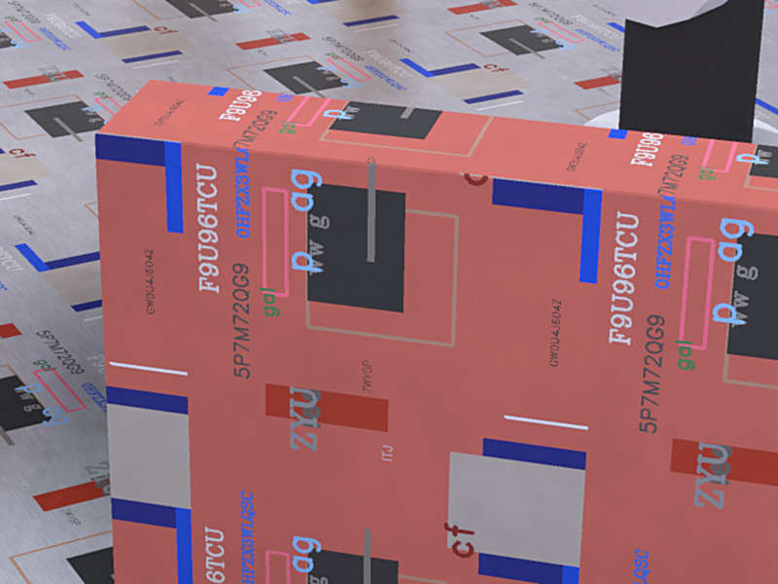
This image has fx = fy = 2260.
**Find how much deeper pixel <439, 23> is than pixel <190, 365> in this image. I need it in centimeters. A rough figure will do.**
71 centimeters.

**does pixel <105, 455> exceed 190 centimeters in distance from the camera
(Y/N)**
N.

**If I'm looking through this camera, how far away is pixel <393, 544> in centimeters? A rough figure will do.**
The camera is 85 centimeters from pixel <393, 544>.

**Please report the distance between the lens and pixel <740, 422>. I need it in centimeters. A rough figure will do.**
It's about 79 centimeters away.

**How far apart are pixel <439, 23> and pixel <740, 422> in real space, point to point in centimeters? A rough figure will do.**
I'd say 79 centimeters.

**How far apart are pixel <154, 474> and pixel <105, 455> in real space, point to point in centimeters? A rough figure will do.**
Looks like 15 centimeters.

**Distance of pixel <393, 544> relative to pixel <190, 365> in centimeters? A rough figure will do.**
The distance is about 10 centimeters.

